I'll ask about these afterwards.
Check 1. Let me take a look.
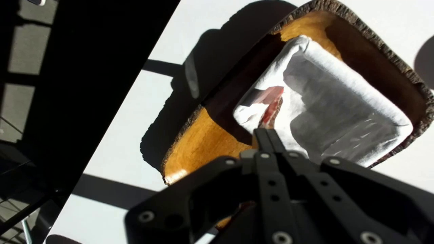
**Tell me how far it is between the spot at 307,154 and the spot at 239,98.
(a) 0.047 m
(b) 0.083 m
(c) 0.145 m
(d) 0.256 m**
c

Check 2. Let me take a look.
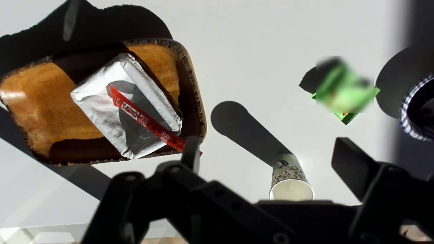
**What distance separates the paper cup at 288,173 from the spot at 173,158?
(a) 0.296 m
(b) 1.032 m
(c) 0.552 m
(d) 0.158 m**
a

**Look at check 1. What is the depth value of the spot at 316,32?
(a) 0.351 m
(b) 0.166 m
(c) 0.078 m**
a

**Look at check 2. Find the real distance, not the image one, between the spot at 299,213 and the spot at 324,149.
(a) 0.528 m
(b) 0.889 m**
a

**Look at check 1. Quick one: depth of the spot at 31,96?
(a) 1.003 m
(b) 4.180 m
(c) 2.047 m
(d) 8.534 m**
c

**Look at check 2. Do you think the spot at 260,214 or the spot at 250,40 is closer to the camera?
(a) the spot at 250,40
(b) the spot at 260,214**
b

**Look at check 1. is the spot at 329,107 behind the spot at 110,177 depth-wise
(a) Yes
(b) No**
b

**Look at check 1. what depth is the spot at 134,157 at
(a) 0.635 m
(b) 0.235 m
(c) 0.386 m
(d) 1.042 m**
a

